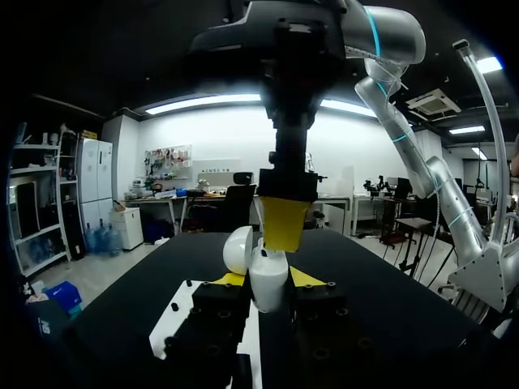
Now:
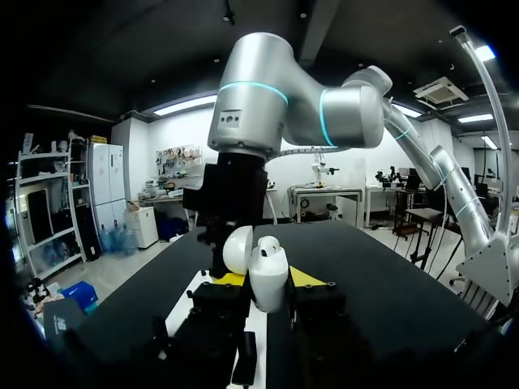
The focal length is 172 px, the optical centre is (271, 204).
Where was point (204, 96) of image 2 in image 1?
[199, 97]
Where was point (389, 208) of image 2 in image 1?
[376, 217]
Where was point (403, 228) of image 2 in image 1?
[390, 236]
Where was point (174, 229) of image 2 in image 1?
[160, 232]
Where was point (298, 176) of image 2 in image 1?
hidden
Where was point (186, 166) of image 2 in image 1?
[174, 168]
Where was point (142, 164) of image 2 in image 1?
[130, 163]
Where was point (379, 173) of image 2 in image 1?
[368, 181]
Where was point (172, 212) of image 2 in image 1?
[158, 214]
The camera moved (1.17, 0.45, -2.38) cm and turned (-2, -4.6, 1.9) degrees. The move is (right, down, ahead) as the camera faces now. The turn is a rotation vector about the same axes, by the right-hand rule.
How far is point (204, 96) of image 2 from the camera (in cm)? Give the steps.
Match in image 1: (199, 97)
Lens distortion: too large to triangulate
Depth ≈ 237.9 cm
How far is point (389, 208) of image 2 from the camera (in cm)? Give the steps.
Match in image 1: (376, 217)
Lens distortion: too large to triangulate
Depth ≈ 309.0 cm
